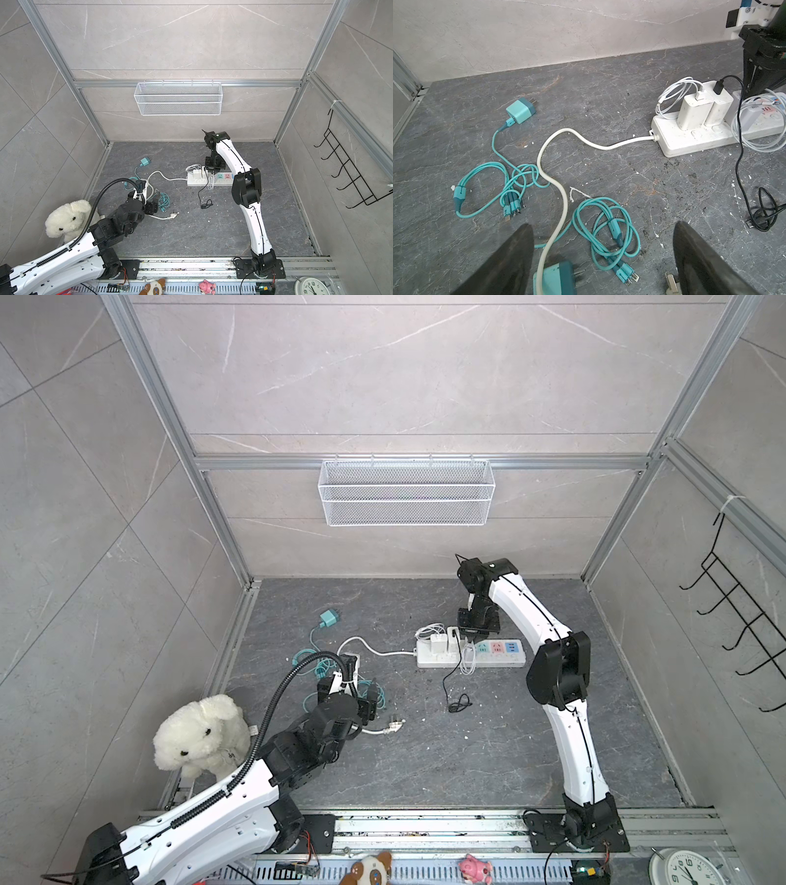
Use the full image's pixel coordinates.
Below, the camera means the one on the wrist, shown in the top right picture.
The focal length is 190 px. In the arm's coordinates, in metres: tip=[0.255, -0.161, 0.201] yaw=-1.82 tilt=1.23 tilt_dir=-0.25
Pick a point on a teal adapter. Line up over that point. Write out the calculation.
Teal adapter: pixel (556, 284)
Where the gripper would land: (606, 285)
Gap right in the image ≈ -0.057 m
Gap up in the image ≈ -0.001 m
Image right, in the arm's axes = (cos(yaw), sin(yaw)) = (cos(-1.82), sin(-1.82)) = (-0.247, -0.969)
Image up, in the arm's axes = (-sin(yaw), cos(yaw)) = (0.969, -0.247)
Move = gap right × image right + gap up × image up = -0.057 × (-0.247, -0.969) + (-0.001) × (0.969, -0.247) = (0.013, 0.055) m
New position = tip + move = (0.255, -0.161) + (0.013, 0.055) = (0.268, -0.106) m
Length of the move = √(0.013² + 0.055²) = 0.057 m
Lined up to begin with (within 0.02 m)? 0.057 ≥ 0.02, so no
